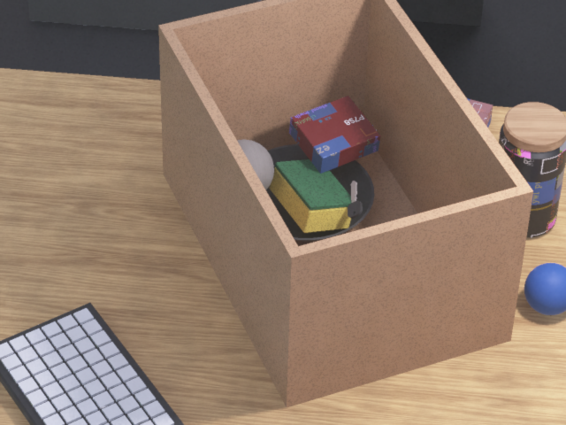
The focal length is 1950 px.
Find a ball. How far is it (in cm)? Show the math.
Position in the image: (546, 289)
Opposite edges: (545, 264), (545, 314)
Size in pixels = 314 - 264 = 50 px
True size ≈ 5.4 cm
Distance = focal length × true size / size in pixels = 1950 × 5.4 / 50 = 210.6 cm
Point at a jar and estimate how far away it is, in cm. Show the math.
Position in the image: (538, 158)
Opposite edges: (532, 102), (532, 236)
Size in pixels = 236 - 102 = 134 px
True size ≈ 15.6 cm
Distance = focal length × true size / size in pixels = 1950 × 15.6 / 134 = 227.0 cm
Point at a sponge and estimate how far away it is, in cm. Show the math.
Position in the image: (310, 196)
Opposite edges: (285, 161), (338, 229)
Size in pixels = √((338 - 285)² + (229 - 161)²) = 86 px
True size ≈ 10.0 cm
Distance = focal length × true size / size in pixels = 1950 × 10.0 / 86 = 226.7 cm
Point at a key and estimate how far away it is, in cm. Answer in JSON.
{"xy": [355, 204], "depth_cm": 214.5}
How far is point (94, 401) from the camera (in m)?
2.00
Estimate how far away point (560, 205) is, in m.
2.24
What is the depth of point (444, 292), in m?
1.99
